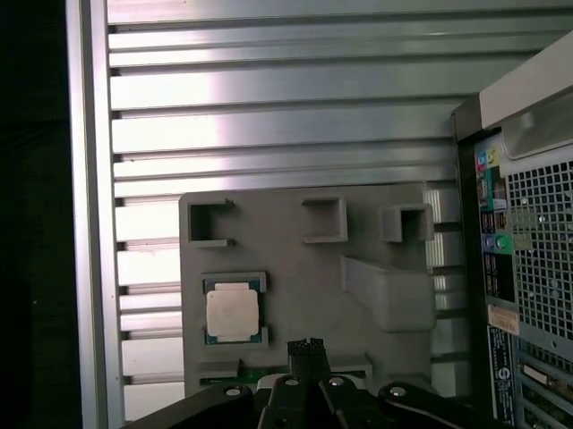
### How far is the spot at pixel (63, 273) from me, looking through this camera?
1142 millimeters

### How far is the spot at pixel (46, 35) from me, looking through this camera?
1147 millimeters

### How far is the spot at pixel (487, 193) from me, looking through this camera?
293 millimeters

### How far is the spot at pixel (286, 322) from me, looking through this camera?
312 millimeters

